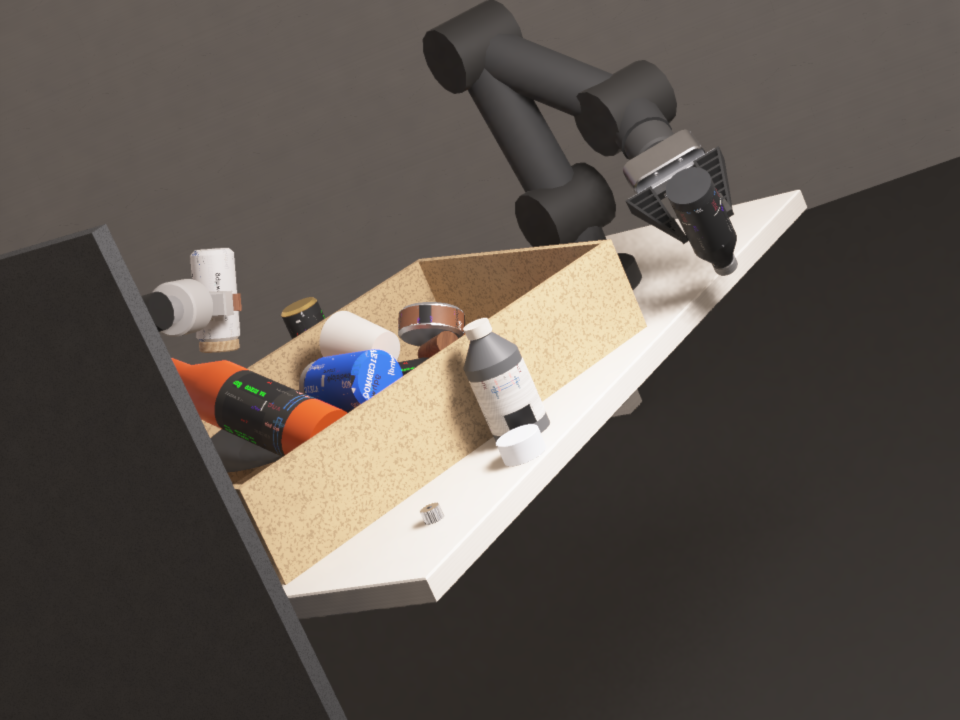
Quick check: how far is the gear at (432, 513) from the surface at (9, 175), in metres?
Close to 4.09 m.
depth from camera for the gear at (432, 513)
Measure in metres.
The camera is 2.36 m from the gear at (432, 513).
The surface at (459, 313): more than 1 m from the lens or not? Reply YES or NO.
YES
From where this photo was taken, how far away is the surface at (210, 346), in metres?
3.07 m, roughly.
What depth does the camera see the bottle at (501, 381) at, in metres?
The bottle at (501, 381) sits about 2.47 m away.
